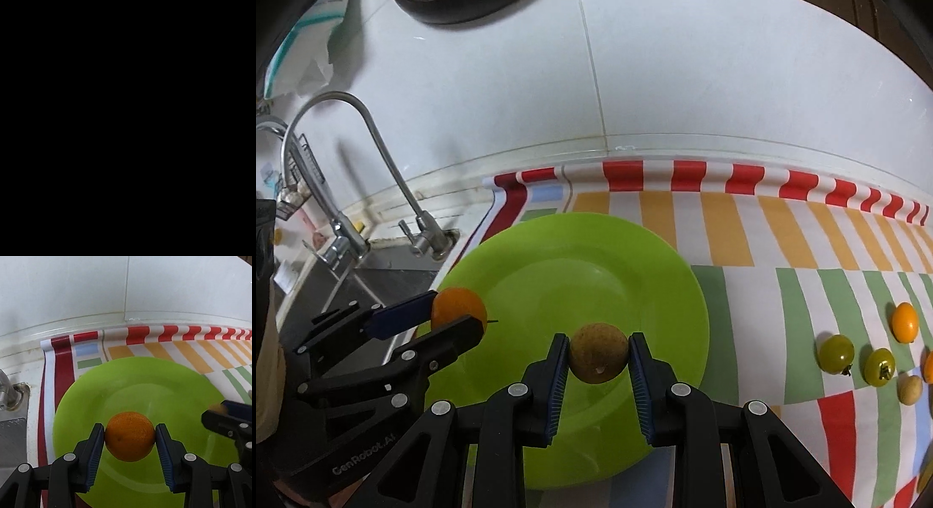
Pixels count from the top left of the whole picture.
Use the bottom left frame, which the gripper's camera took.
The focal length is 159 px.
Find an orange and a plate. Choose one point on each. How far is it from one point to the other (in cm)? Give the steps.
Orange: at (130, 436), depth ≈ 10.9 cm
Plate: at (106, 387), depth ≈ 20.5 cm
Gap in the image plane ≈ 4.6 cm
Depth gap = 20.5 − 10.9 = 9.6 cm
Straight-line distance = √(gap in the image plane² + depth gap²) = √(4.6² + 9.6²) = 10.6 cm
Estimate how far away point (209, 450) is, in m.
0.154
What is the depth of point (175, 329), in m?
0.299
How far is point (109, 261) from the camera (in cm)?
19.2
